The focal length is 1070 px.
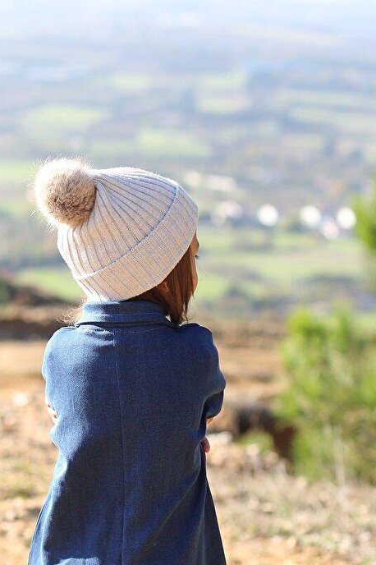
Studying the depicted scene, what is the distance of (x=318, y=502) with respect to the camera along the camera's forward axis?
15.1 ft

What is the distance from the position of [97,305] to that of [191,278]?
0.69 feet

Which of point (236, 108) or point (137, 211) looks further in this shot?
point (236, 108)

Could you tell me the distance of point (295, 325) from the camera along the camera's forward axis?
7.22 m

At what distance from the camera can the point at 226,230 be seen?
4811 cm

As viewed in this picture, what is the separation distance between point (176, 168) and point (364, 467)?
4995 centimetres

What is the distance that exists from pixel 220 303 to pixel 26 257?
1249cm

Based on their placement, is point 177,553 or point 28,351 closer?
point 177,553

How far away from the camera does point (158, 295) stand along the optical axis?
2.19 metres

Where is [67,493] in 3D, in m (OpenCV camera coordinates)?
(-0.25, 0.43, 2.16)

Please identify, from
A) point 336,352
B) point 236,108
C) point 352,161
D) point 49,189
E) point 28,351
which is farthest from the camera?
point 236,108

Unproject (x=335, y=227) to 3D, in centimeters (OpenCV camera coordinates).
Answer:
(662, -247, 4855)

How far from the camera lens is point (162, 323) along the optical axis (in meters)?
2.16

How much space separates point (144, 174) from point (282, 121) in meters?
74.2

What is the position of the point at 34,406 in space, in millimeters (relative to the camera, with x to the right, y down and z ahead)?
(-928, 749, 6375)

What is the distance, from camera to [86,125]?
67.9m

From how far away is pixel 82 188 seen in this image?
2074 millimetres

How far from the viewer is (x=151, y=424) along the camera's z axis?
2108mm

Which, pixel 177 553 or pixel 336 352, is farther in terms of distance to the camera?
pixel 336 352

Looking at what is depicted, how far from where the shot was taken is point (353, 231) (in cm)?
661

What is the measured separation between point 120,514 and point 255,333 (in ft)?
41.2

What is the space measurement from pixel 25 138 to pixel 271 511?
6634 cm

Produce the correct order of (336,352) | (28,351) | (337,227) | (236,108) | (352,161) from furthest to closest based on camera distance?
1. (236,108)
2. (352,161)
3. (337,227)
4. (28,351)
5. (336,352)
